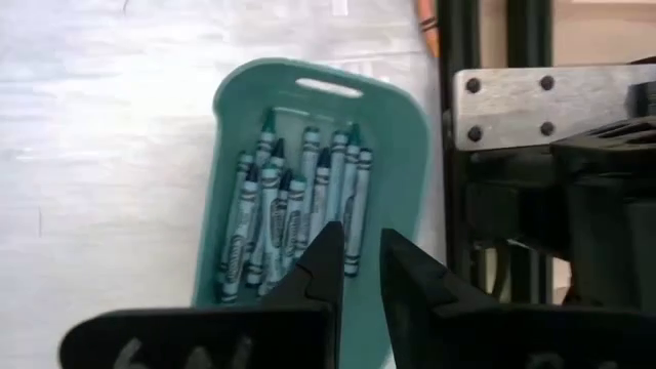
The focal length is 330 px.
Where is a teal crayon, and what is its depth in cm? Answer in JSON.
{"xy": [354, 241], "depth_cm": 20.5}
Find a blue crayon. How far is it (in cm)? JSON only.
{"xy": [236, 246], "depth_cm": 18.6}
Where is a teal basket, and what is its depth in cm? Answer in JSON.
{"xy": [320, 96], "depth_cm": 17.8}
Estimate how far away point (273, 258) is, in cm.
19.2
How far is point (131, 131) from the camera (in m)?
0.19
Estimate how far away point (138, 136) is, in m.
0.19
